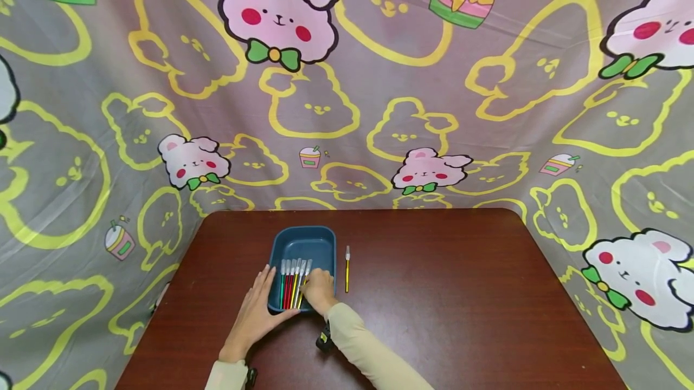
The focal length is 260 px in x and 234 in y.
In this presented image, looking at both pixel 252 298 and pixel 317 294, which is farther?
pixel 252 298

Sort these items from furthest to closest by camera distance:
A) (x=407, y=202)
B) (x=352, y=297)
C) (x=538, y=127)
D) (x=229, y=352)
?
(x=407, y=202)
(x=352, y=297)
(x=538, y=127)
(x=229, y=352)

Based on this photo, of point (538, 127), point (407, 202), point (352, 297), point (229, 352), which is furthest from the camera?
point (407, 202)

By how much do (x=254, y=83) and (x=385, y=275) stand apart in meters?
0.58

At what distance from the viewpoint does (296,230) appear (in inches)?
27.60

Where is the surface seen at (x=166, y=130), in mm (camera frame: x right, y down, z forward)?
(-427, -170, 602)

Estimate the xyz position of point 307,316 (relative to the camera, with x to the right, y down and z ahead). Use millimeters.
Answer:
(-94, 320, 608)

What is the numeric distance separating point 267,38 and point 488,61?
384 millimetres

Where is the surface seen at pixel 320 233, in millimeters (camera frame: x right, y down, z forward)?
(-75, 117, 703)

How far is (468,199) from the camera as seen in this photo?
77.9cm

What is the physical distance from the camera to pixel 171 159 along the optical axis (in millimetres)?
641

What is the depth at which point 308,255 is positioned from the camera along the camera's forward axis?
702 millimetres

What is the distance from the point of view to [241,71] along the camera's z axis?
1.566 feet

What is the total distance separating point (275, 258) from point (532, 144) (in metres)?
0.69

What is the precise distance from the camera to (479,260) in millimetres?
700

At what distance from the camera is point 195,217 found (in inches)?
30.29

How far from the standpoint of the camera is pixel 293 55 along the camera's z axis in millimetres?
470

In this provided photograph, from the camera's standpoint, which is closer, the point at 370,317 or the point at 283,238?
the point at 370,317

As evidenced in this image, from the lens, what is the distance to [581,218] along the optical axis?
0.57 meters

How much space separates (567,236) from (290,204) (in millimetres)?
735

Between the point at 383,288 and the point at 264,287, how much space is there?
0.936ft

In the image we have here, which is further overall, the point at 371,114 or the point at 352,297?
the point at 352,297

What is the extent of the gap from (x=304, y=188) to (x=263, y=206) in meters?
0.17
